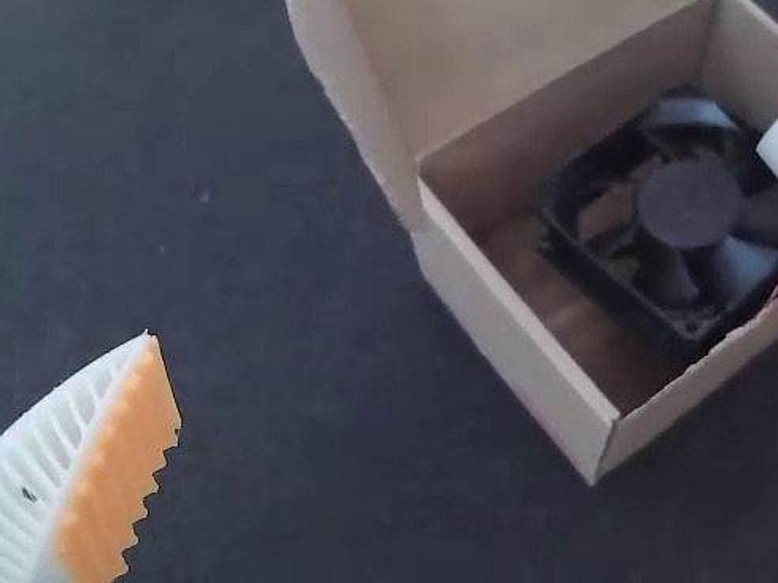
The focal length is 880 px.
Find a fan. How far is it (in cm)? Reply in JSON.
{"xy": [667, 221], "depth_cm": 33.5}
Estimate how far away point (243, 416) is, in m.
0.37
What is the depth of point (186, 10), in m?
0.51
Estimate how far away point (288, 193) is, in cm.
43.3
